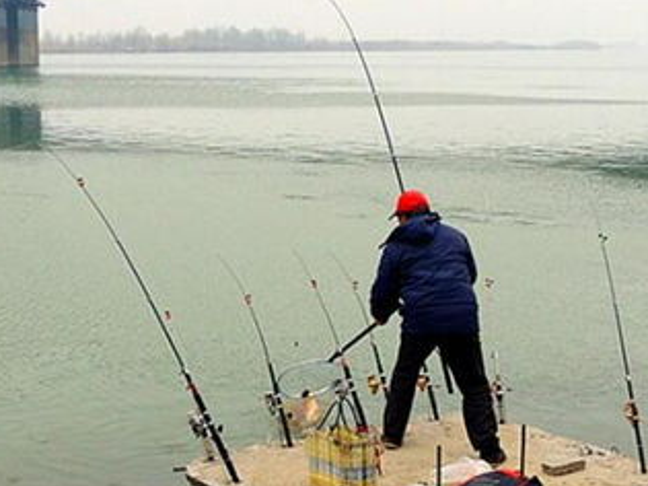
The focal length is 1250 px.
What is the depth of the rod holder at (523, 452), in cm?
663.7
